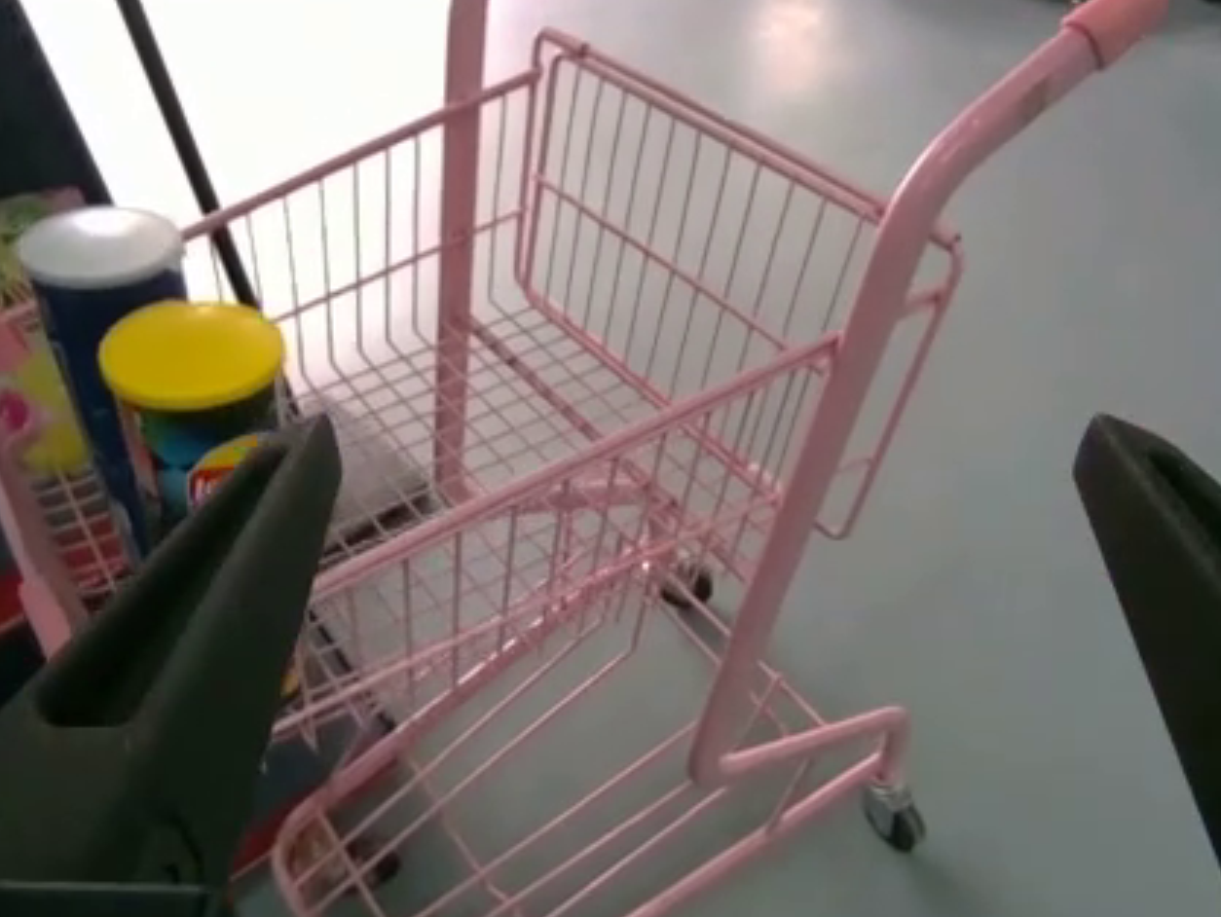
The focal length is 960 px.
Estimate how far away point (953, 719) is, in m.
1.151
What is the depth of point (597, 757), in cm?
105.0
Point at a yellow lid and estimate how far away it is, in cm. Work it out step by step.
Position in the image: (194, 354)
Endpoints: (100, 356), (281, 356)
Span in the image = 281 − 100 = 181 px
Real span ≈ 6.7 cm
Depth = focal length × real span / span in the image = 960 × 6.7 / 181 = 35.5 cm
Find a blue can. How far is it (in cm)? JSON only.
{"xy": [100, 252], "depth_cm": 41.6}
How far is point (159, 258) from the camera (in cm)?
41.7
